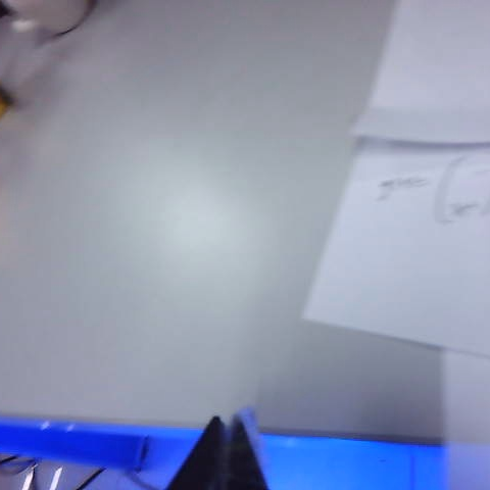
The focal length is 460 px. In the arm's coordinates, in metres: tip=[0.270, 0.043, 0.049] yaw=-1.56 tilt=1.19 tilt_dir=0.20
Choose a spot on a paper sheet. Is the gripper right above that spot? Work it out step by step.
Paper sheet: at (478, 203)
Where the gripper would land: (299, 457)
Offset right in the image: about 0.060 m
Offset up in the image: about 0.064 m
Image right, in the arm's axes = (cos(yaw), sin(yaw)) = (cos(-1.56), sin(-1.56)) = (0.011, -1.000)
Image up, in the arm's axes = (-sin(yaw), cos(yaw)) = (1.000, 0.011)
Move = offset right * image right + offset up * image up = 0.060 * (0.011, -1.000) + 0.064 * (1.000, 0.011) = (0.065, -0.059) m
Target = tip + move = (0.270, 0.043) + (0.065, -0.059) = (0.335, -0.016) m
Distance to move = sqrt(0.065^2 + (-0.059)^2) = 0.088 m
Lined up (within 0.02 m)? 0.088 >= 0.02, so no
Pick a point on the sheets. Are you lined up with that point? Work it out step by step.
Sheets: at (478, 224)
Where the gripper would land: (299, 457)
Offset right in the image: about 0.059 m
Offset up in the image: about 0.058 m
Image right, in the arm's axes = (cos(yaw), sin(yaw)) = (cos(-1.56), sin(-1.56)) = (0.011, -1.000)
Image up, in the arm's axes = (-sin(yaw), cos(yaw)) = (1.000, 0.011)
Move = offset right * image right + offset up * image up = 0.059 * (0.011, -1.000) + 0.058 * (1.000, 0.011) = (0.059, -0.058) m
Target = tip + move = (0.270, 0.043) + (0.059, -0.058) = (0.329, -0.015) m
Distance to move = sqrt(0.059^2 + (-0.058)^2) = 0.083 m
Lined up (within 0.02 m)? 0.083 >= 0.02, so no
